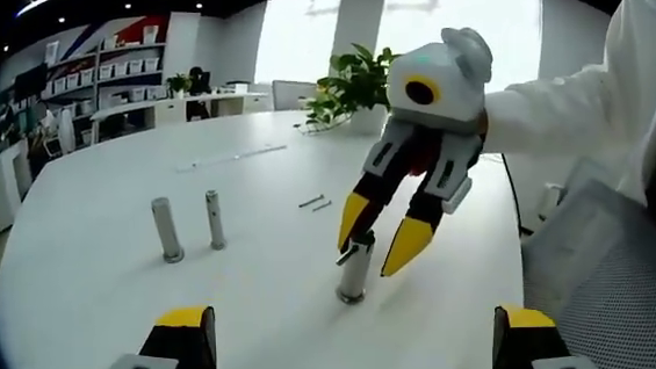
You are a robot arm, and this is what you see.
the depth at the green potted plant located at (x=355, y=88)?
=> 83.8 cm.
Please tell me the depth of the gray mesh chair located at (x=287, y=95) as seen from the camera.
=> 165.4 cm.
